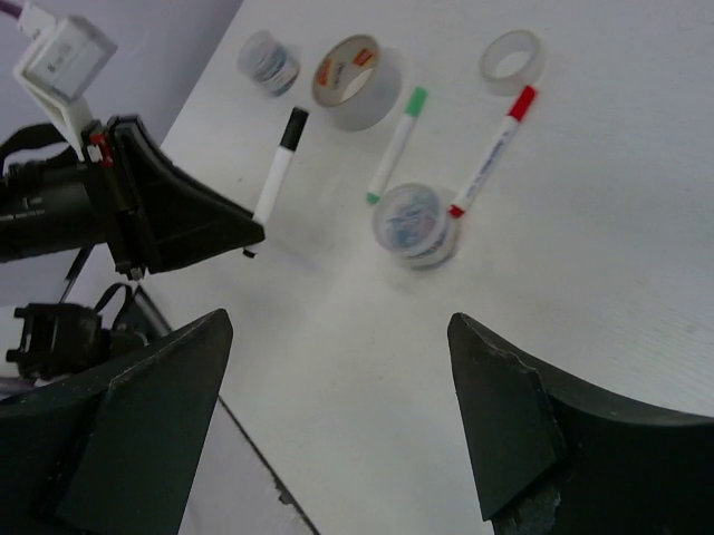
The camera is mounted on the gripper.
Where along the depth axis is the spot at (407, 42), counting from the camera in centimetres? Just the number. -> 46.5
Which object, the spot at (441, 39) or the spot at (616, 57), has more distance to the camera? -> spot at (441, 39)
From the camera's point of view, which is nearer: the spot at (298, 466) or the spot at (662, 74)? -> spot at (662, 74)
